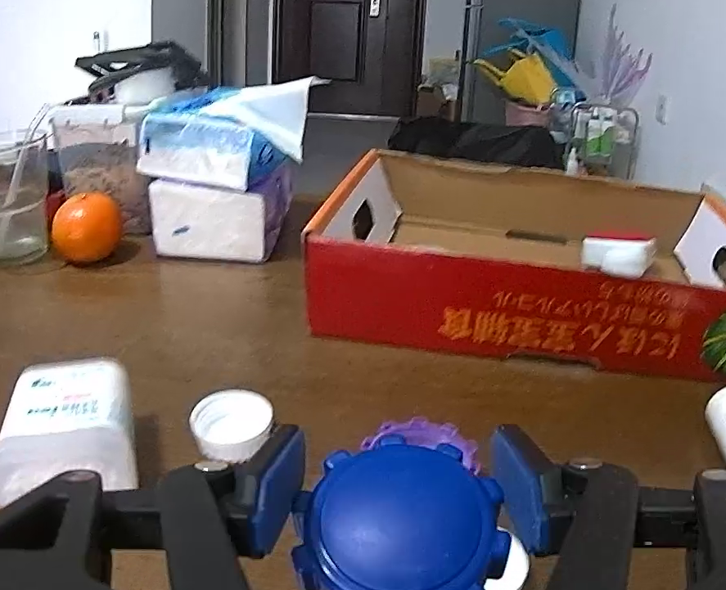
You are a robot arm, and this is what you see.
Q: Less than 60 cm from the camera: is that where pixel (717, 70) is? (Y/N)
A: N
Q: Can you estimate how far pixel (605, 338) is from pixel (64, 189) (cm)?
A: 50.8 cm
Q: What's the distance to pixel (605, 338) from the camera position (cm)?
A: 36.0 cm
Q: What's the camera depth reading for pixel (624, 56) (cm)?
A: 208.3 cm
Q: Check whether pixel (98, 553) lies at a greater depth than pixel (561, 288). (Y/N)
A: N
Q: i need the depth for pixel (454, 19)
Use cm.
A: 433.6 cm
